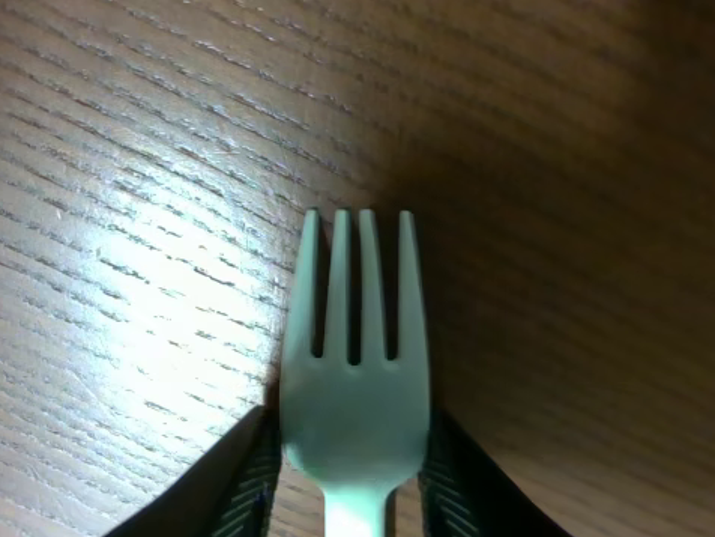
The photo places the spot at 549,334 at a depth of 87 millimeters.
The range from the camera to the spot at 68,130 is 79 millimeters.
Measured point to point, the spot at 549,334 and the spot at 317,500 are 60 millimeters apart.
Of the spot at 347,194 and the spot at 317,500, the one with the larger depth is the spot at 317,500.
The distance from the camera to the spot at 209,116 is 76 millimeters.
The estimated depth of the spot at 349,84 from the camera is 74 millimeters.
